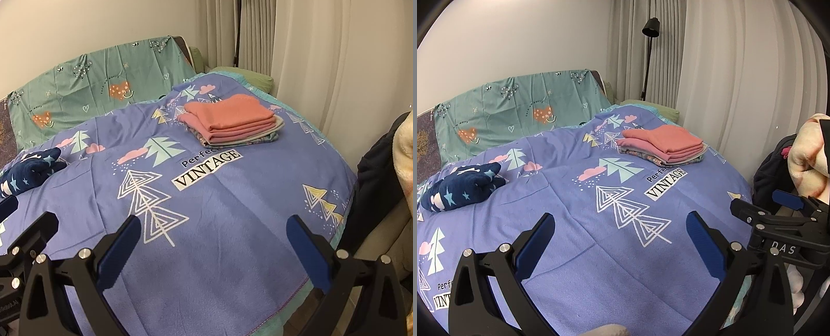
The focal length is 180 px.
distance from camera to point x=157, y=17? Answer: 104.9cm
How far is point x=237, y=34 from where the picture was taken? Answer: 102.6cm
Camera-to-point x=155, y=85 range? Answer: 109.8cm
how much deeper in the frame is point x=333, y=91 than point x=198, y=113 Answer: 19.3cm
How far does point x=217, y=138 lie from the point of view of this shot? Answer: 39.3cm
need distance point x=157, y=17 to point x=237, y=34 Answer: 69.0cm
